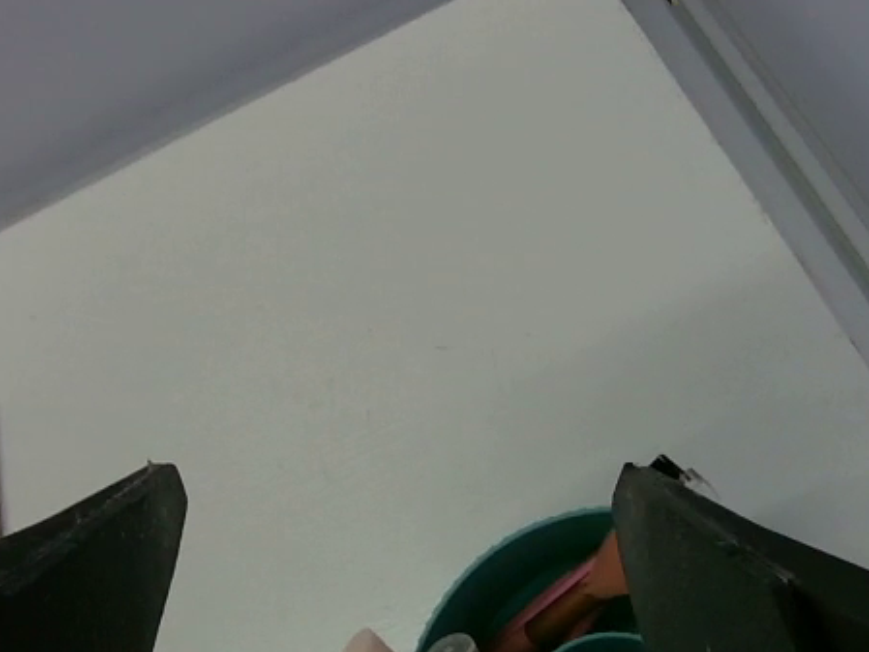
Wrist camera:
nearest fingertip candidate the round teal tub located at <502, 581> vs the metal rail located at <827, 223> = the round teal tub
